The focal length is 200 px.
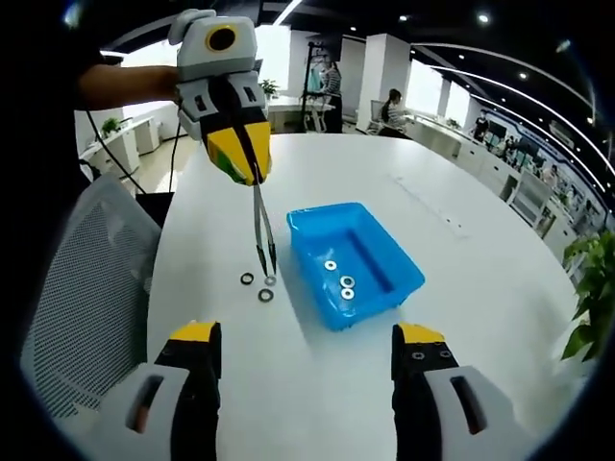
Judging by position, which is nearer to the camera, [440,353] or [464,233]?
[440,353]

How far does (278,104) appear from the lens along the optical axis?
6.472 feet

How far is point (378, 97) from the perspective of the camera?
315.7cm

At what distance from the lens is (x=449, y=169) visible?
731 mm

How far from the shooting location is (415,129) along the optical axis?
8.181ft

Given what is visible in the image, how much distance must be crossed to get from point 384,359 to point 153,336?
0.899ft

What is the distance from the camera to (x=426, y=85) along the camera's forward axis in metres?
3.419

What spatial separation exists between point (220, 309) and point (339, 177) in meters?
0.417

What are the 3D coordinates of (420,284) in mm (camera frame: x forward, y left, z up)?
(201, -127, -56)

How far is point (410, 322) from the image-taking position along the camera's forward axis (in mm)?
219

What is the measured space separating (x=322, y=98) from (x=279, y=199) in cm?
206.7

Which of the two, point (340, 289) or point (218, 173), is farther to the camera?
point (218, 173)

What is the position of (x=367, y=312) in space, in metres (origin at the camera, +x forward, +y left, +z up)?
(0.177, -0.056, -0.074)

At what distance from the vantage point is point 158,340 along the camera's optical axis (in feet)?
0.553

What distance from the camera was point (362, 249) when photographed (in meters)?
0.307

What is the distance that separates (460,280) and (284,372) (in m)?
0.306

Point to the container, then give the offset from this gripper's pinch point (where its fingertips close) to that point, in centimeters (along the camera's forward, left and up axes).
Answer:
[380, 240], offset (15.0, -9.7, 5.4)

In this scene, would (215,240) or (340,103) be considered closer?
(215,240)

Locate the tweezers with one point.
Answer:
(258, 216)
